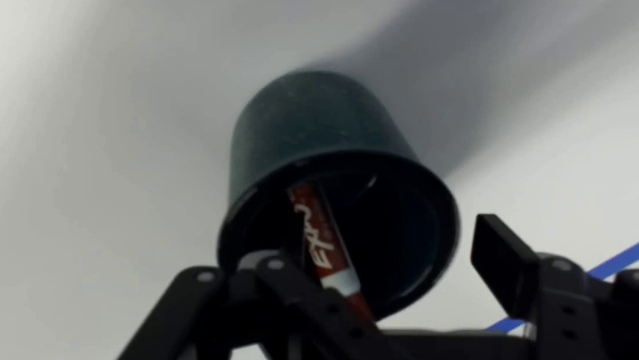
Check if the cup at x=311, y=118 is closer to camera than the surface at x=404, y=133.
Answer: Yes
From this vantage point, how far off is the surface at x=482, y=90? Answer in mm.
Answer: Roughly 253mm from the viewpoint.
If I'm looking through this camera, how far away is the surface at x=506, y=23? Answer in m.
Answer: Depth: 0.231m.
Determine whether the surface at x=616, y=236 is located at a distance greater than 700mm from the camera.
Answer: No
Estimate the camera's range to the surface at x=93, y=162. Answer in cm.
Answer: Its depth is about 24.0cm.
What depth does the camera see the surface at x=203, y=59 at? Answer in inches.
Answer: Maybe 8.5in.
